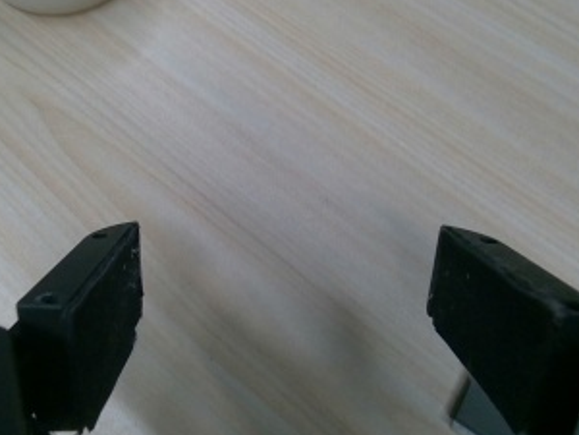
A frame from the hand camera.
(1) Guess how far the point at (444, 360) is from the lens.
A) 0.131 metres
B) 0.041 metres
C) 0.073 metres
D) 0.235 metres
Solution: A) 0.131 metres
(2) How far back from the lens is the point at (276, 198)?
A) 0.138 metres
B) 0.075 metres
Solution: A) 0.138 metres
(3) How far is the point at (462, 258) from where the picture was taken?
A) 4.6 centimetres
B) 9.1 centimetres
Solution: B) 9.1 centimetres
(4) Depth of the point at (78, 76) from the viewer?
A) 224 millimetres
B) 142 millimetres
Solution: B) 142 millimetres
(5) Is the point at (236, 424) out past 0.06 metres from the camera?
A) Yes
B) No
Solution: A) Yes
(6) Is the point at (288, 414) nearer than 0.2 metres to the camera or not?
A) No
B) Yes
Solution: B) Yes
